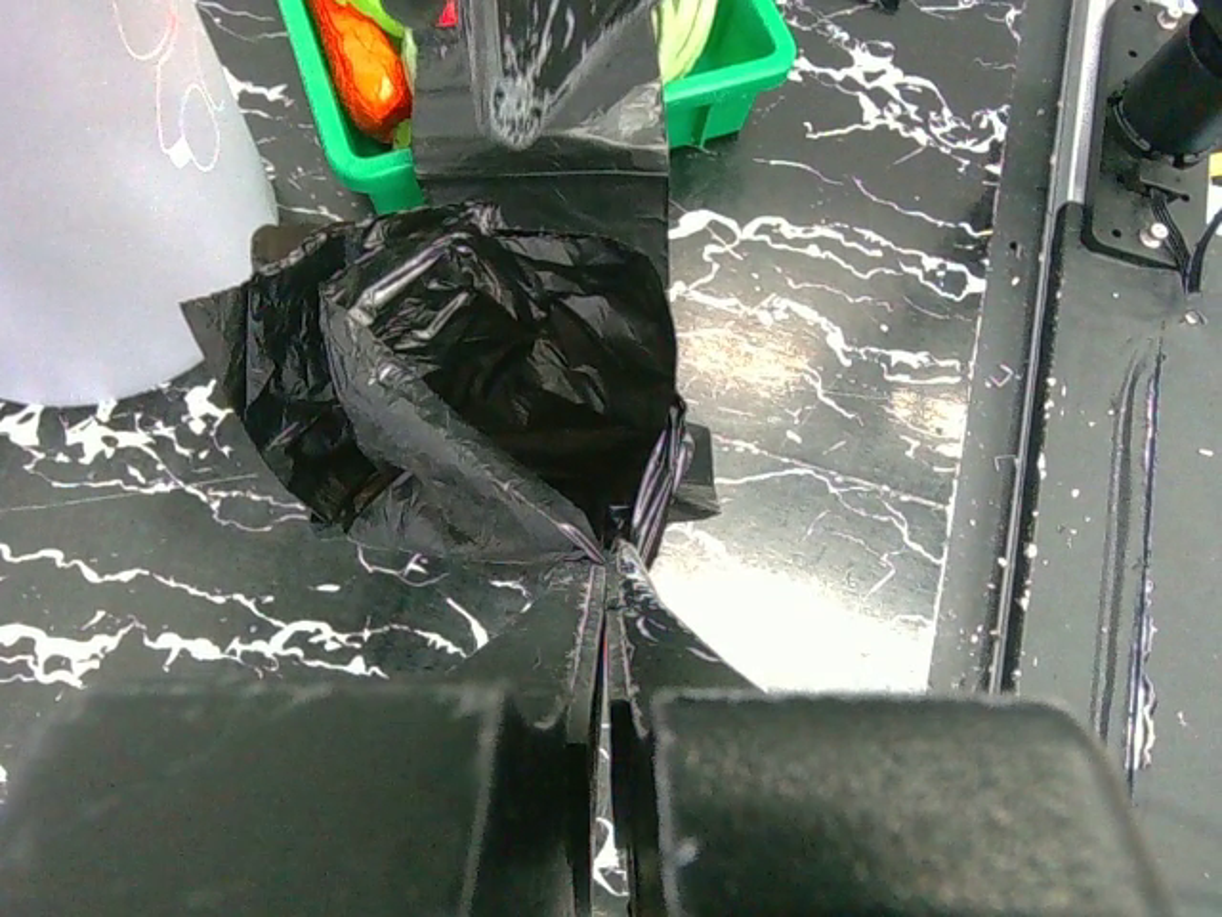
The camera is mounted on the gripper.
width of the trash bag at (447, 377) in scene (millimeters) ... 93
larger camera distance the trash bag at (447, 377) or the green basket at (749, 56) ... green basket
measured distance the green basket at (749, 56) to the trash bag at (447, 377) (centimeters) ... 34.6
